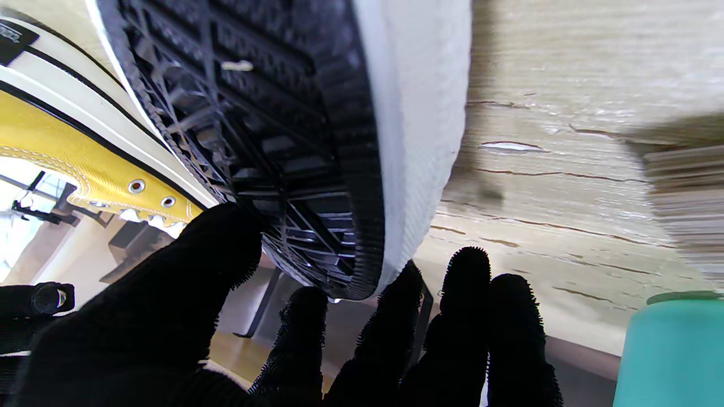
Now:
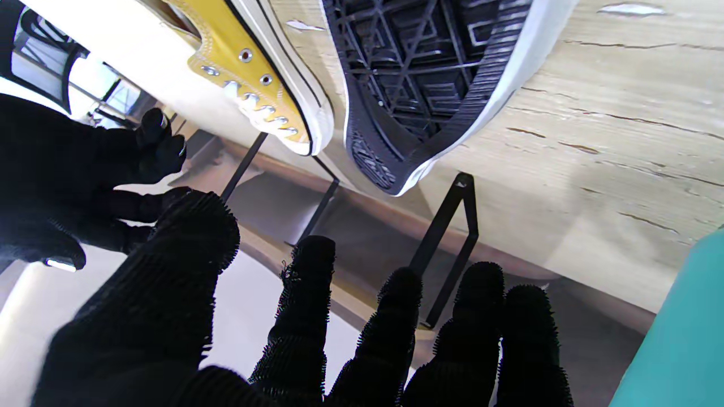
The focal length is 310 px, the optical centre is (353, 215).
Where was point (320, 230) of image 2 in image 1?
[272, 312]
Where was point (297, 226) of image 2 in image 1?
[247, 309]
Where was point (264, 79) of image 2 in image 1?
[166, 201]
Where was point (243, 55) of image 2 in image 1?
[133, 186]
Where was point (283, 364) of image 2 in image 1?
on the gripper
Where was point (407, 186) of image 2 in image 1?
[335, 303]
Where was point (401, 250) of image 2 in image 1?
[361, 323]
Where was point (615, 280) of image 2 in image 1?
[569, 332]
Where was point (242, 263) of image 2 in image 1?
hidden
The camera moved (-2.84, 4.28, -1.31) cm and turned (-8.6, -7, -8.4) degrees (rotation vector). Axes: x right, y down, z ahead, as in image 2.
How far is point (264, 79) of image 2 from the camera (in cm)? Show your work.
Same point in image 1: (166, 201)
Lens distortion: small
Without the rotation = (166, 201) rotated by (8.6, 7, 8.4) degrees = (218, 132)
Parallax in y = 132 - 79 = 53 px
Pixels from centre = 132 - 215 = -83 px
Depth = (focal length * move down - pixels from centre * move ahead) / parallax = (310 * 4.28 - (-83) * (-1.31)) / 53 = (1326.8 - 108.73) / 53 = 1218.07 / 53 = 23.0 cm
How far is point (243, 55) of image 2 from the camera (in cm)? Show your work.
Same point in image 1: (133, 186)
Lens distortion: small
Without the rotation = (133, 186) rotated by (8.6, 7, 8.4) degrees = (189, 114)
Parallax in y = 114 - 55 = 59 px
Pixels from centre = 114 - 215 = -101 px
Depth = (focal length * move down - pixels from centre * move ahead) / parallax = (310 * 4.28 - (-101) * (-1.31)) / 59 = (1326.8 - 132.31) / 59 = 1194.49 / 59 = 20.2 cm
